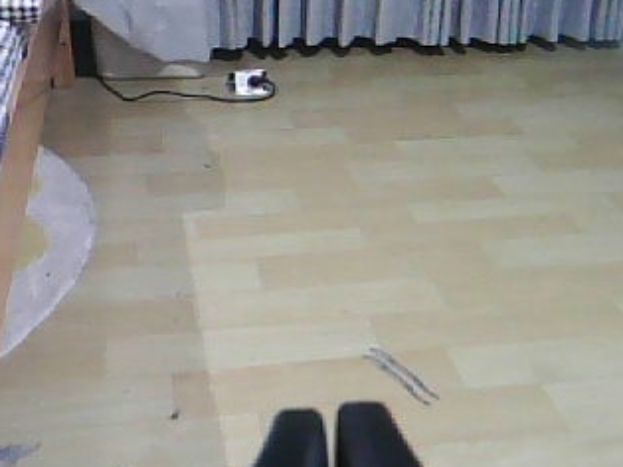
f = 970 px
Distance of the spot at pixel (360, 436) from the lens in m?
0.11 metres
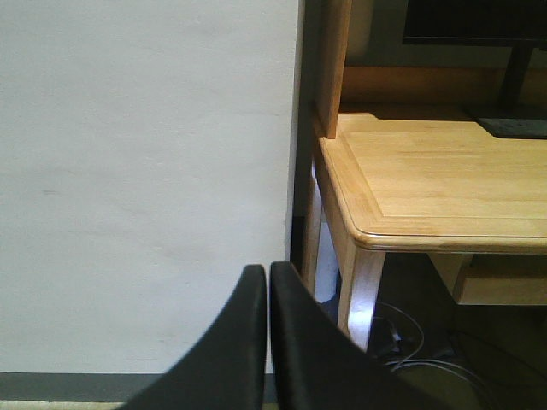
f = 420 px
Distance of the spot at pixel (373, 395) from the lens in m?
0.06 metres
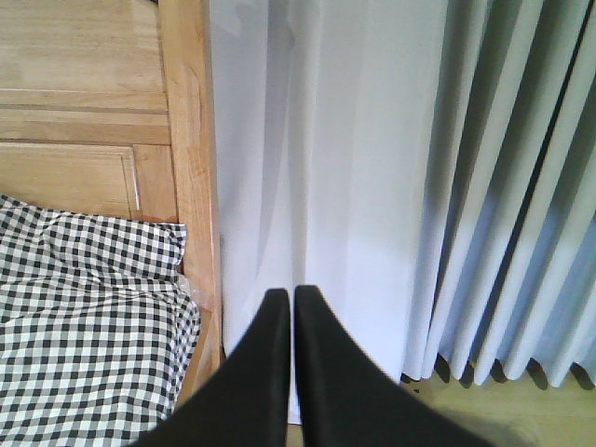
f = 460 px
Distance of the spot at pixel (67, 35) from the lens in m?
0.69 metres
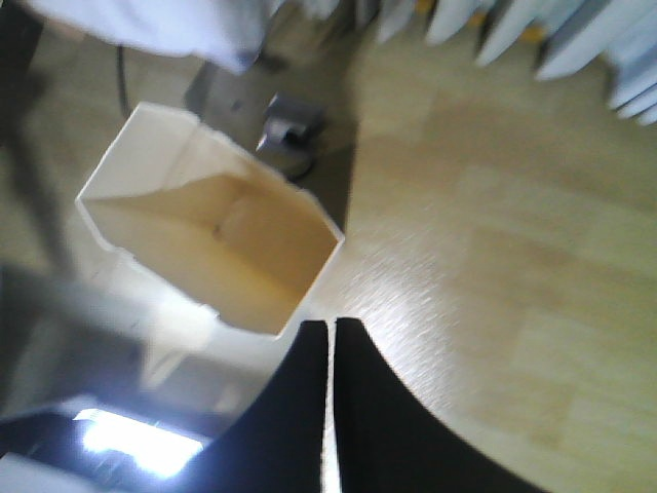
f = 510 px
Distance of the spot at pixel (468, 415) from the lens in m?
1.03 metres
